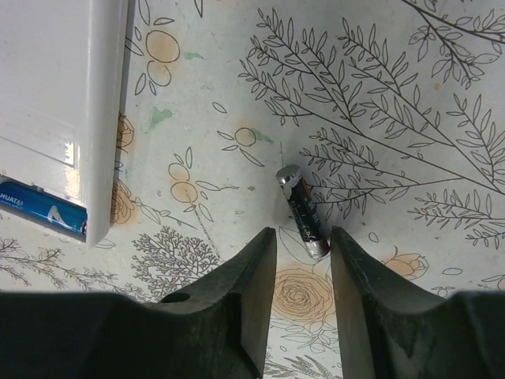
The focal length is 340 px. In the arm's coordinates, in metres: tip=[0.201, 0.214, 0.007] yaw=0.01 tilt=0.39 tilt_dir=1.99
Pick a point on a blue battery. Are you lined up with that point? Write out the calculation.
Blue battery: at (42, 207)
Spot straight below the gripper: (302, 235)
Offset right in the picture ≈ -0.120 m
Offset up in the picture ≈ 0.008 m
Picture right, in the arm's axes = (cos(yaw), sin(yaw)) = (cos(0.01), sin(0.01)) = (1.000, 0.010)
Picture up, in the arm's axes = (-sin(yaw), cos(yaw)) = (-0.010, 1.000)
Move = offset right · picture right + offset up · picture up = -0.120 · (1.000, 0.010) + 0.008 · (-0.010, 1.000) = (-0.120, 0.007) m
Target = tip + move = (0.201, 0.214) + (-0.120, 0.007) = (0.081, 0.221) m
Length of the move = √((-0.120)² + 0.007²) = 0.120 m
Lined up (within 0.02 m)? 0.120 ≥ 0.02, so no
